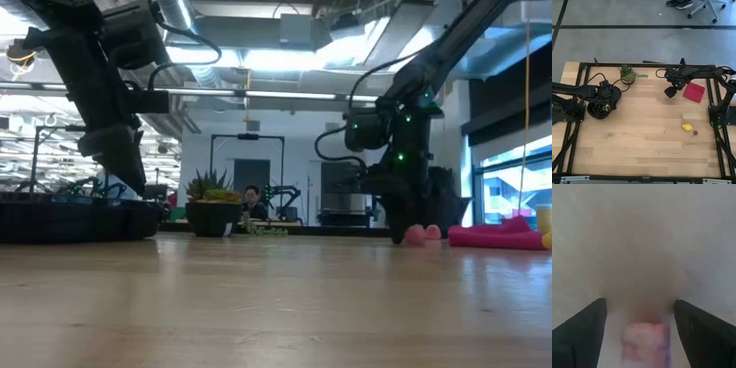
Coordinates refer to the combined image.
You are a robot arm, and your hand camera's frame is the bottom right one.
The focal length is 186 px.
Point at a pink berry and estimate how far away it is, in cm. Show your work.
Location: (646, 348)
Endpoints: (621, 352), (670, 352)
Apparent size = 670 - 621 = 49 px
Real size ≈ 2.7 cm
Distance from the camera = focal length * real size / apparent size = 186 * 2.7 / 49 = 10.2 cm
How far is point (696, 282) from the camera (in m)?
0.098
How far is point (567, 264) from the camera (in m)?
0.095
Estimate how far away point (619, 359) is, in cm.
11.1
